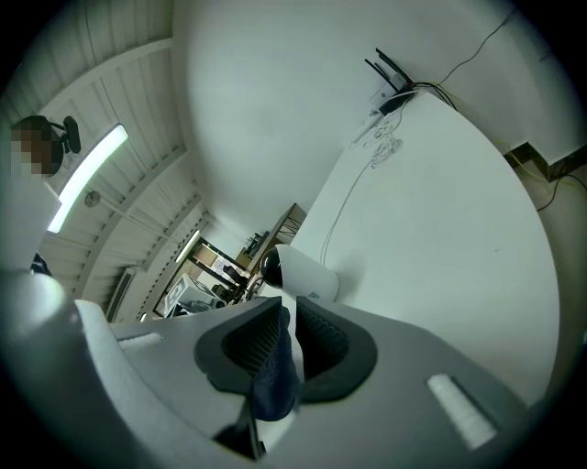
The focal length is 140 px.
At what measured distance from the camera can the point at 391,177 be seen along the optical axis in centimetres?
22.4

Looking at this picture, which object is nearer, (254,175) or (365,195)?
(365,195)

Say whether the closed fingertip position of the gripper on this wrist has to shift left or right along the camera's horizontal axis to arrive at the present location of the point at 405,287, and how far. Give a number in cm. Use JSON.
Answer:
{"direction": "right", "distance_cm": 11.3}

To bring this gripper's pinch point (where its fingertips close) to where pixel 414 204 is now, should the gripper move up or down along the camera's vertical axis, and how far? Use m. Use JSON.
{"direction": "up", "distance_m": 0.086}

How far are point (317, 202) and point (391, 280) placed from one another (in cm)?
50.6

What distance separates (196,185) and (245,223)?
1.507 m

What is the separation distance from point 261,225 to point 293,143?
78.44 inches

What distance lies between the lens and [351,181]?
39.1 centimetres

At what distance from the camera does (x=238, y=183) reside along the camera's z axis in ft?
6.248

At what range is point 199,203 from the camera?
3267 mm

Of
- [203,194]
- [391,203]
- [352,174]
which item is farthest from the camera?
[203,194]

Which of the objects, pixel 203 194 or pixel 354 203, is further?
pixel 203 194

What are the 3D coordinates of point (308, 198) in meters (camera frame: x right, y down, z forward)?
(0.178, -0.342, 1.468)

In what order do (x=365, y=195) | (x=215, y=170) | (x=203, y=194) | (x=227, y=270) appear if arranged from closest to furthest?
(x=365, y=195) < (x=215, y=170) < (x=203, y=194) < (x=227, y=270)

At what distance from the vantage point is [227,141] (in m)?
1.276

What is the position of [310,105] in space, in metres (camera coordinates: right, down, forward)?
(0.117, -0.797, 0.707)

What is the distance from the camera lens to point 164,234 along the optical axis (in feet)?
8.592

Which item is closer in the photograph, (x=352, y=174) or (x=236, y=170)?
(x=352, y=174)

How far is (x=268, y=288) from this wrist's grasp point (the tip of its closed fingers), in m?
0.402

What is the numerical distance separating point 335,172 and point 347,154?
15.3 centimetres

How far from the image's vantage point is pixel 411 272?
105 mm

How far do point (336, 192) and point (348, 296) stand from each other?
1.231ft

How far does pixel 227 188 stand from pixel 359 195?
7.708ft

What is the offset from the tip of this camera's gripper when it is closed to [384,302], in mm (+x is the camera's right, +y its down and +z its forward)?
(98, 19, 5)

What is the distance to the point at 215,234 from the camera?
4354mm

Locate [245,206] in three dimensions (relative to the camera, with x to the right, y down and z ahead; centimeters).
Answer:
(-84.6, -42.1, 240.8)

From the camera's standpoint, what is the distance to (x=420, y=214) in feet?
0.423
